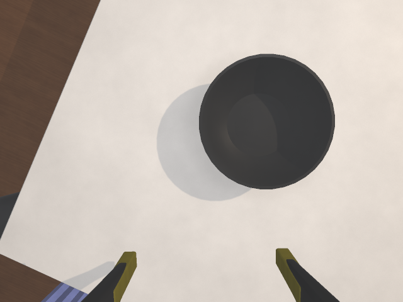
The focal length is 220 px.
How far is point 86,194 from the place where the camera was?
26.1 centimetres

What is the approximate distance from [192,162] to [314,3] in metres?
0.222

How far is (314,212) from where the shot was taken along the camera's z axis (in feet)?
0.841

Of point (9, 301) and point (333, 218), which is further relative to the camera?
point (9, 301)

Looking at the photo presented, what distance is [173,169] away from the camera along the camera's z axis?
258 mm

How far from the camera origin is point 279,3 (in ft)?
0.815

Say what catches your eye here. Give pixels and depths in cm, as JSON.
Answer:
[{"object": "bowl", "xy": [266, 121], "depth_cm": 25.0}]

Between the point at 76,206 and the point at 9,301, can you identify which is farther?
the point at 9,301

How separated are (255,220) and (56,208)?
233 millimetres

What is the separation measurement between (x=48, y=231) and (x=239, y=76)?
0.280m

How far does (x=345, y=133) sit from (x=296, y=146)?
61mm

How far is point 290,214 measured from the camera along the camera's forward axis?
0.843 ft

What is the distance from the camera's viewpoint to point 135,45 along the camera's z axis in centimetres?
25.4

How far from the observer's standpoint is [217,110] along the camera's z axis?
0.240m

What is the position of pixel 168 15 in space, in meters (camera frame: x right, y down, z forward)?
(-0.037, -0.152, 0.252)

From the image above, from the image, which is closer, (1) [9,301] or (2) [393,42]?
(2) [393,42]

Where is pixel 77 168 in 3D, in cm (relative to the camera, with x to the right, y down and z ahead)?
(-14.3, 2.0, 26.1)

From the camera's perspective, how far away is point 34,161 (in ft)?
0.858
